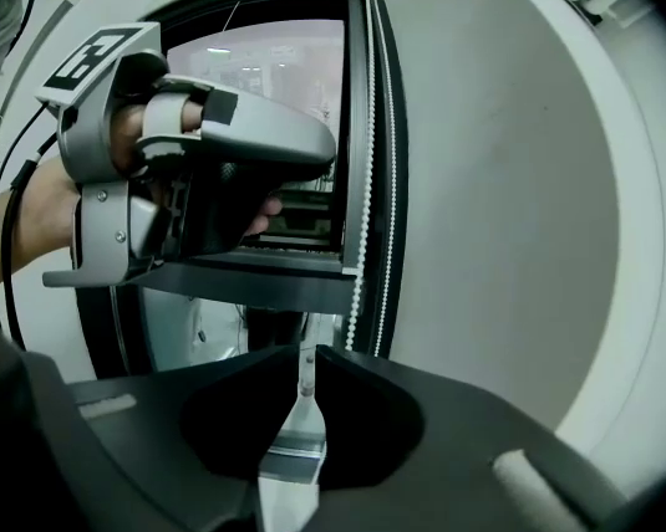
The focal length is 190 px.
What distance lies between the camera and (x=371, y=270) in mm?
294

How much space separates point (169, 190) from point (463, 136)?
242mm

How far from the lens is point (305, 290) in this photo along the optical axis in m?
0.309

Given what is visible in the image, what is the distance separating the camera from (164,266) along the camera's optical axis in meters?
0.278

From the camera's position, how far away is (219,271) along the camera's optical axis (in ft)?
0.953

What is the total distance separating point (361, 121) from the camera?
0.267 m

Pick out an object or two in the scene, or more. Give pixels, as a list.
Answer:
- chain strands [367, 194]

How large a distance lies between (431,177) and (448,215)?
0.193 feet

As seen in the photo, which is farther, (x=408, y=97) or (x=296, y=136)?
(x=408, y=97)

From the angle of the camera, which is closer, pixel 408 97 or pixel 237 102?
pixel 237 102

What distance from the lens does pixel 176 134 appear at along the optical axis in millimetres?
71

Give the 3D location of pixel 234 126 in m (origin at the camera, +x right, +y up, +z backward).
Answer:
(-0.056, 0.083, -0.085)

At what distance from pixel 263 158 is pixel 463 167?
0.162m

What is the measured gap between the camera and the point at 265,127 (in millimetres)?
93

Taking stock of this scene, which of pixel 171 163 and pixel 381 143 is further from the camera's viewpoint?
pixel 381 143

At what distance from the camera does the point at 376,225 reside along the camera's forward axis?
11.16 inches

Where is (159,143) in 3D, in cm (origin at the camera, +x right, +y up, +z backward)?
(-10.0, 7.2, -7.1)

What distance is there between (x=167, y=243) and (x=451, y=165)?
0.827ft
